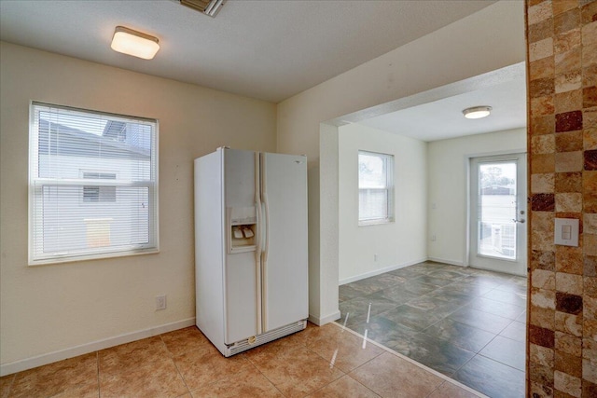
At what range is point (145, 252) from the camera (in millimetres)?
2645

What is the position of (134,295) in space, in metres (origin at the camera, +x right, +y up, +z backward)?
(-1.52, -0.89, -2.59)

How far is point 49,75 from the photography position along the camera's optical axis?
88.4 inches

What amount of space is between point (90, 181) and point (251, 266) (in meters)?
1.59

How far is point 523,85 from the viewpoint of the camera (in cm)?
291

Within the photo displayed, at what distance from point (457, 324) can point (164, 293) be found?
9.91ft

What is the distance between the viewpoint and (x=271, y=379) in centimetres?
204

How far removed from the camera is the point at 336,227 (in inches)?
122

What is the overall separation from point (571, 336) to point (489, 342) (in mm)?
1671

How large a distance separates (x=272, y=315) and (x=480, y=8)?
2763 mm

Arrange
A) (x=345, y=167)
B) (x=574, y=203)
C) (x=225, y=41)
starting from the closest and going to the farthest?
1. (x=574, y=203)
2. (x=225, y=41)
3. (x=345, y=167)

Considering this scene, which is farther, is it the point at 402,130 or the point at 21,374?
the point at 402,130

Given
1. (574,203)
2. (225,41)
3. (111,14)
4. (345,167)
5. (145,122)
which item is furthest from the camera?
(345,167)

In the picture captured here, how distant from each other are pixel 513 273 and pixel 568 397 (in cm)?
443

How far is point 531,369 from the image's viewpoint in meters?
1.29

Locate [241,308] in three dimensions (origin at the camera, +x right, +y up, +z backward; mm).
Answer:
(-489, -938, -2371)

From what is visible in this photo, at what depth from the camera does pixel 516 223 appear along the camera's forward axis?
479cm

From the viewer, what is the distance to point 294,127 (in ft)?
10.7

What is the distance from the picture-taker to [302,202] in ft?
9.03

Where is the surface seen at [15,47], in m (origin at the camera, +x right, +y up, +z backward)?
(-2.16, 1.16, -2.12)

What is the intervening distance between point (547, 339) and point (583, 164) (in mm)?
782

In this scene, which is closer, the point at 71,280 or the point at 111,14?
the point at 111,14

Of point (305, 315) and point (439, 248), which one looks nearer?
point (305, 315)
